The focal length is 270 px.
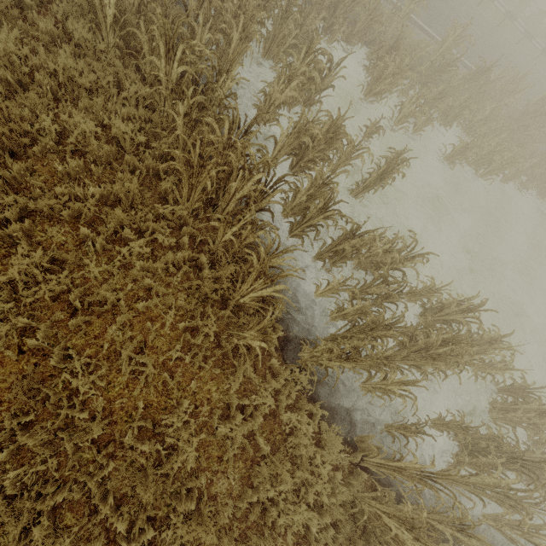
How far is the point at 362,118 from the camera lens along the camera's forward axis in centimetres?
972

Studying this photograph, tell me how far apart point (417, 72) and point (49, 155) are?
13.1 metres

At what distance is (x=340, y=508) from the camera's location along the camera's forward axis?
4461mm

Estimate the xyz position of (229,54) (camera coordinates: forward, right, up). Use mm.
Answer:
(5703, -918, 4571)

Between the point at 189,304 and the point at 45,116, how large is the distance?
358 centimetres

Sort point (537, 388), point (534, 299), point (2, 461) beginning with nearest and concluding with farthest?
1. point (2, 461)
2. point (537, 388)
3. point (534, 299)

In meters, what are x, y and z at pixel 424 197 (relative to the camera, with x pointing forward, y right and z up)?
(9.98, 5.53, 2.76)

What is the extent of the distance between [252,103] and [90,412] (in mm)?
7404

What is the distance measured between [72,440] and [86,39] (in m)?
6.43

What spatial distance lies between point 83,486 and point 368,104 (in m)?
11.7

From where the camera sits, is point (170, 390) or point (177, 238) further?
point (177, 238)

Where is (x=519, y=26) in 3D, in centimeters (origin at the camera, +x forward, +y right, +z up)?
(1733, 1568, 1568)

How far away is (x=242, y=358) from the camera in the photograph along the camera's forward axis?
4402mm

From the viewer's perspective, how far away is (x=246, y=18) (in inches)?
205

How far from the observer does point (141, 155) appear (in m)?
4.96

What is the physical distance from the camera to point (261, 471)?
430 centimetres

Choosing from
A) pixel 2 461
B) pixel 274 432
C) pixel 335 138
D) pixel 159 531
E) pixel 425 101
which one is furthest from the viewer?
pixel 425 101

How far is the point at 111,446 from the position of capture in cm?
366

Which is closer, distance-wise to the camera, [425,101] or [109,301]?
[109,301]

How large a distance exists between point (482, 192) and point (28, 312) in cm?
1562

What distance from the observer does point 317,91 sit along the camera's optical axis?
716 centimetres

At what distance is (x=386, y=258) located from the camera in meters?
6.08

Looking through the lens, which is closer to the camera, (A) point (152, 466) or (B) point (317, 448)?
(A) point (152, 466)
